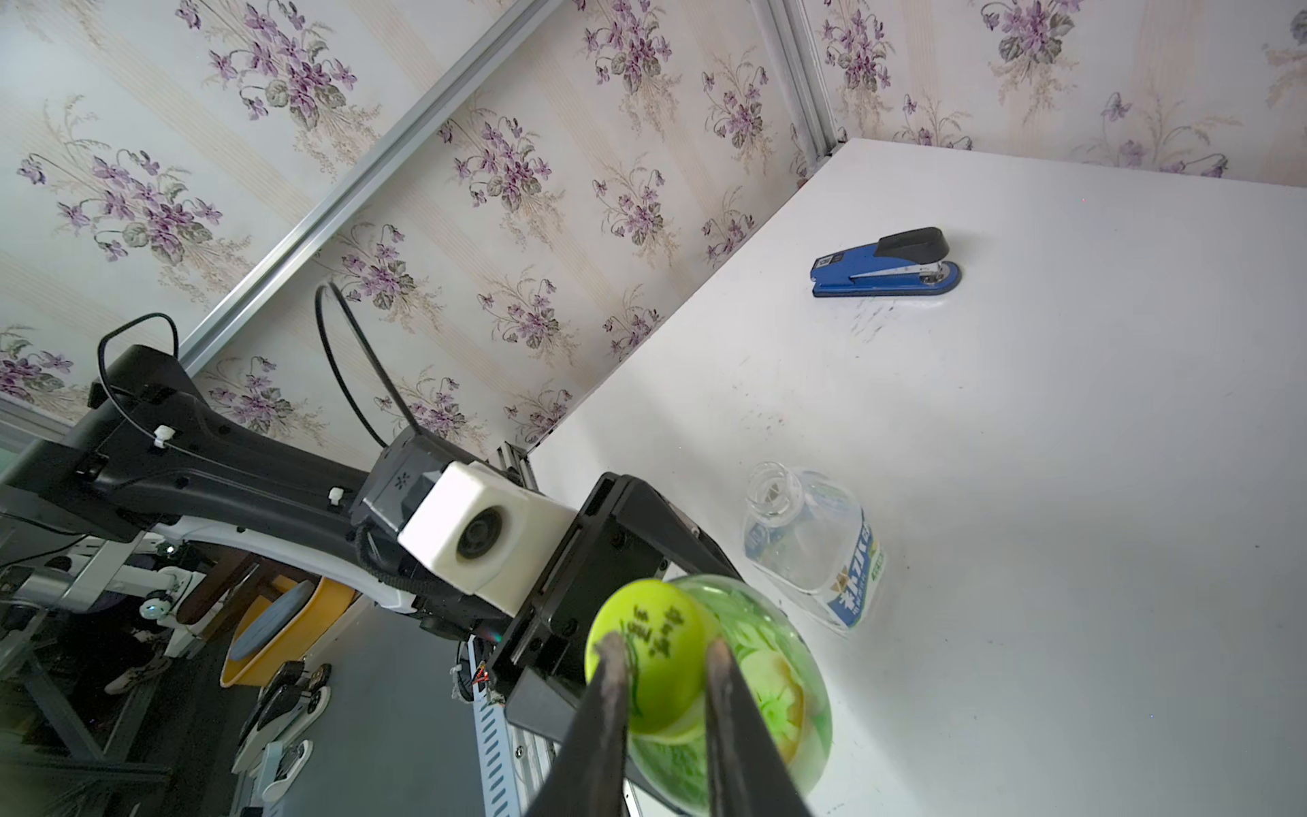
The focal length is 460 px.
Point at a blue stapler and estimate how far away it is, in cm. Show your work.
Position in the image: (900, 265)
Opposite edges: (881, 239), (888, 294)
Apparent size = √((888 − 881)² + (294 − 239)²) = 55 px
Real size ≈ 5.7 cm
Distance from the camera = focal length × real size / apparent size = 460 × 5.7 / 55 = 47.7 cm
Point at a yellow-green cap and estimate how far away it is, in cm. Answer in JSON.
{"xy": [651, 611], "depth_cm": 9.6}
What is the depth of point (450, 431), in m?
0.751
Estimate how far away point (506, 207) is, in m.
0.643
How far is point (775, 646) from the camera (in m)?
0.133
